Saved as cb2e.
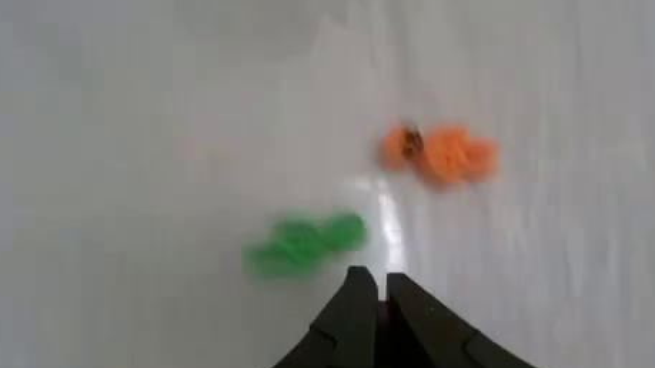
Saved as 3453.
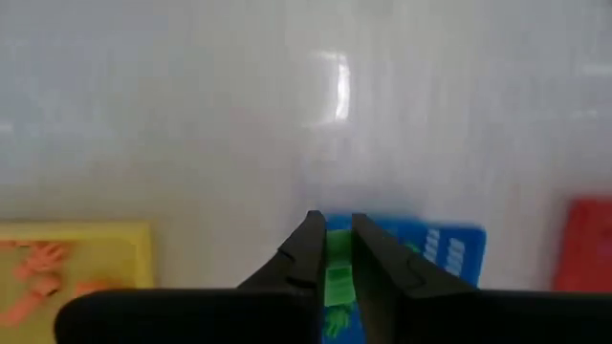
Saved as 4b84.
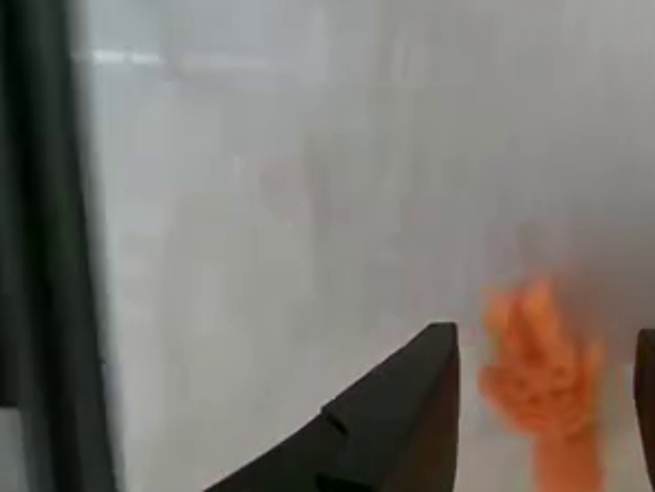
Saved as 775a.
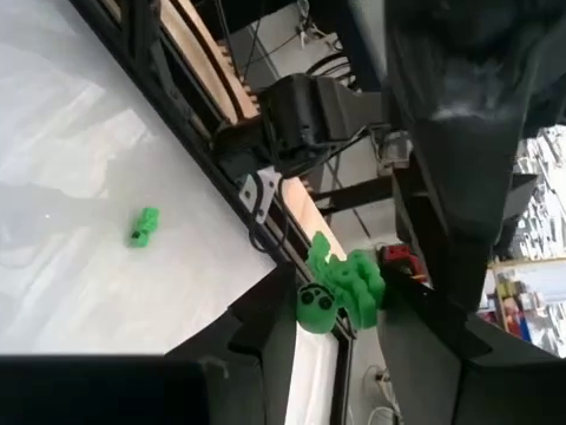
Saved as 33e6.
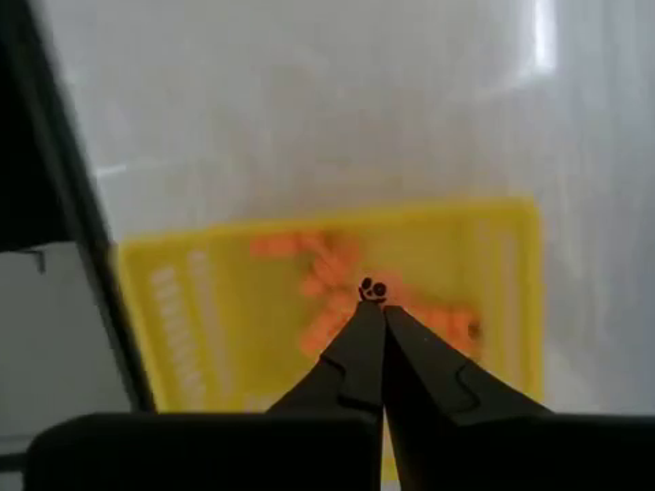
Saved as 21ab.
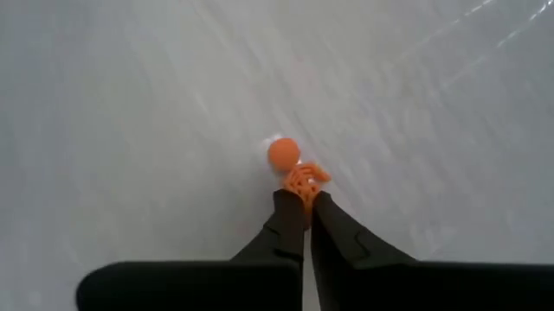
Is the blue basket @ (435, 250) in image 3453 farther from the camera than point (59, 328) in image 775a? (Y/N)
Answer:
N.
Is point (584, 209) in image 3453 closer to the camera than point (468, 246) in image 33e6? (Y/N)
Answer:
N.
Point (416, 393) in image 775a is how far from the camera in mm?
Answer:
Approximately 73 mm.
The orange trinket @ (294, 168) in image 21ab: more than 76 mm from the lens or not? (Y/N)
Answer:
Y.
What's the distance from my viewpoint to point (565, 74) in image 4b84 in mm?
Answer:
Approximately 85 mm.
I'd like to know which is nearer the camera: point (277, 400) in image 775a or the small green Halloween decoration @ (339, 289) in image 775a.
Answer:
Point (277, 400) in image 775a.
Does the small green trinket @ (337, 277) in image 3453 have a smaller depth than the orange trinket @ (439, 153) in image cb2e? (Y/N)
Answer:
Y.
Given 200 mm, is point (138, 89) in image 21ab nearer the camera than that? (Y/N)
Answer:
Y.
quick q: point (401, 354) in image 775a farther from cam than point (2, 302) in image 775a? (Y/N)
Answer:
N.
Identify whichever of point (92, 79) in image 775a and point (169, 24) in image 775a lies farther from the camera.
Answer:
Point (169, 24) in image 775a.
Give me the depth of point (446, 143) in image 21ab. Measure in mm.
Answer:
Approximately 105 mm.
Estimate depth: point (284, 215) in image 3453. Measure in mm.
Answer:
Approximately 211 mm.
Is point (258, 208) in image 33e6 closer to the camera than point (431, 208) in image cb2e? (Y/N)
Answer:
N.
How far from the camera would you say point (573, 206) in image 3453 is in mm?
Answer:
Approximately 257 mm.
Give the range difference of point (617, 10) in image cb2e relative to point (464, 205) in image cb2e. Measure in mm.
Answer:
Approximately 22 mm.
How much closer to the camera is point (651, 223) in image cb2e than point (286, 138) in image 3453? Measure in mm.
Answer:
62 mm.
